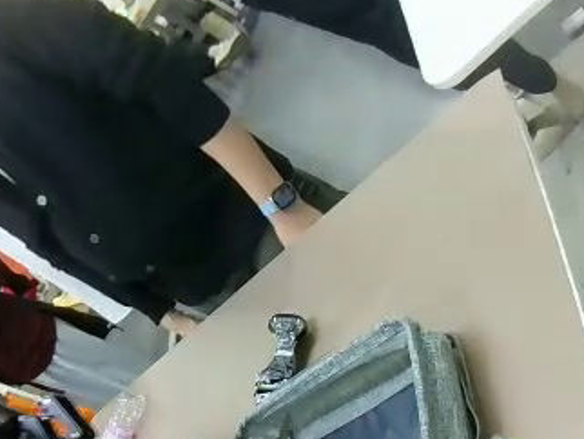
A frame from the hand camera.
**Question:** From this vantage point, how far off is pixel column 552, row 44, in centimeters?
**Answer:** 212.2 cm

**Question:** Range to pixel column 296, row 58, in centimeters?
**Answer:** 376.7 cm

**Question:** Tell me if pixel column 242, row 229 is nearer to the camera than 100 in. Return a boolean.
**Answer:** true

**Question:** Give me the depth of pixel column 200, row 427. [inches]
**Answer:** 38.7 in

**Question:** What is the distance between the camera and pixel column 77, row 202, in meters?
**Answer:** 1.019 m

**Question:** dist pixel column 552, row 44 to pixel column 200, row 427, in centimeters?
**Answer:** 180.6 cm

